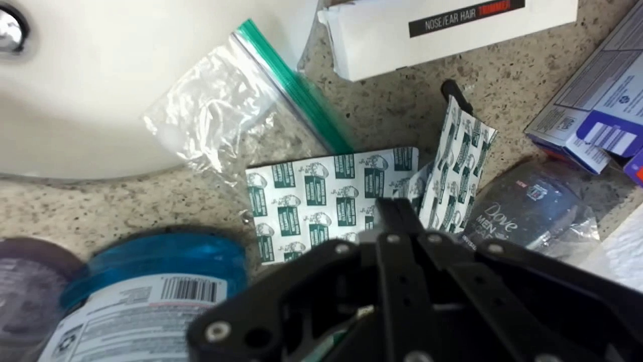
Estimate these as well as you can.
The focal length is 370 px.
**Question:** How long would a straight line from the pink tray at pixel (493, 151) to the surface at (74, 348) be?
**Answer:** I don't see the pink tray anywhere in the frame.

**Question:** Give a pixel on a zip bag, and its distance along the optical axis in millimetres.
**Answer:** (221, 106), 257 millimetres

